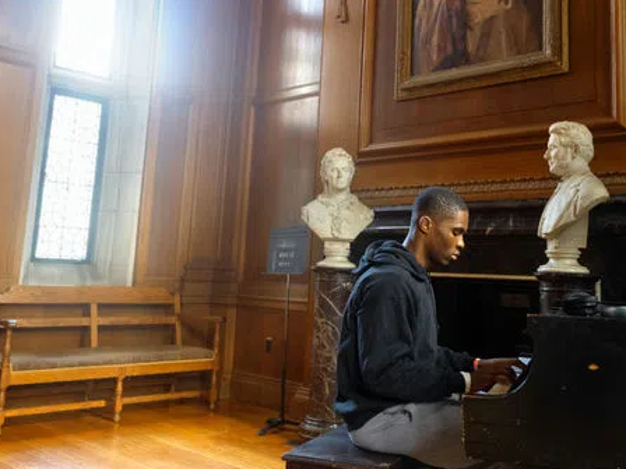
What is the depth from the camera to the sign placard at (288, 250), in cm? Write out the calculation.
Edge pixels: (288, 225), (288, 275)
Real span across the view ≈ 33.1 cm
Span in the image = 275 - 225 = 50 px
Focal length ≈ 710 px
Depth = focal length · real span / span in the image = 710 · 33.1 / 50 = 470.0 cm
